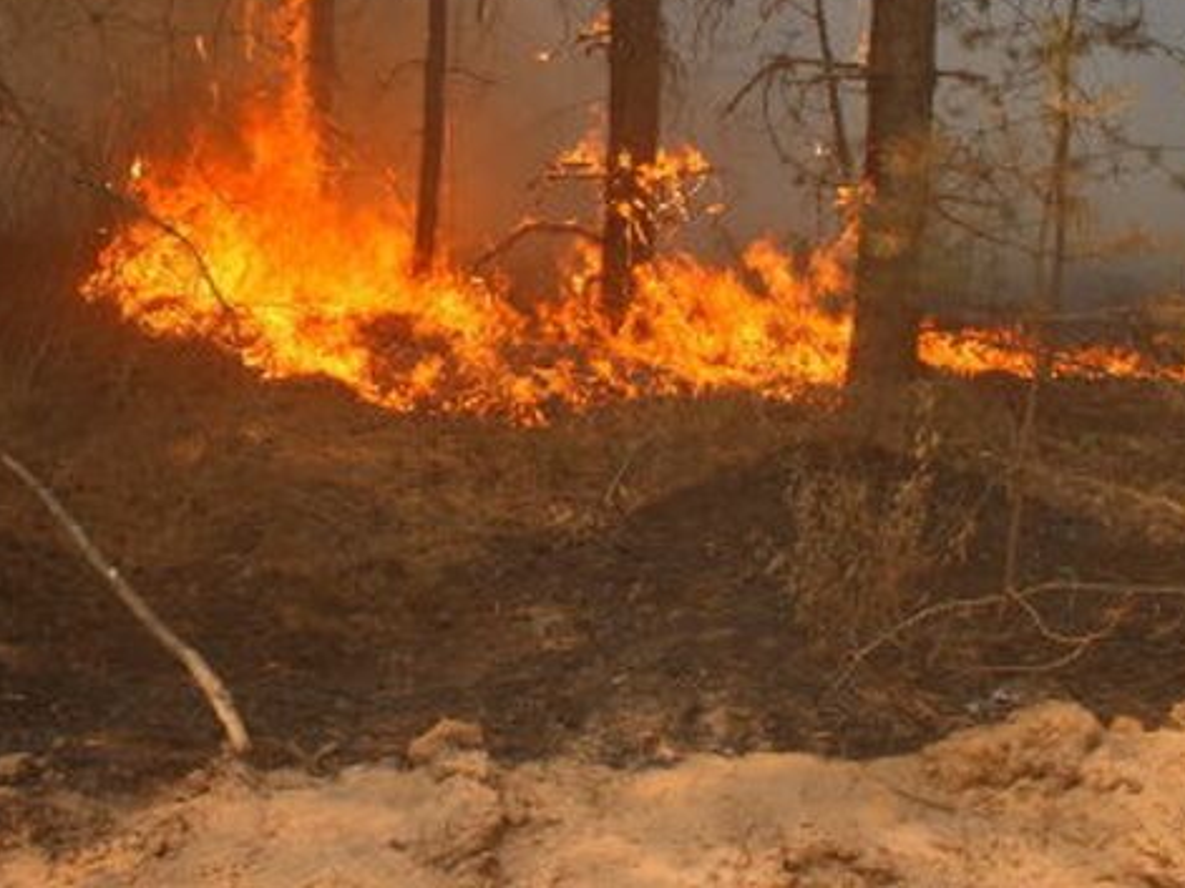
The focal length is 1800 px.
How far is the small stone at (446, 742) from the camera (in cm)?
552.0
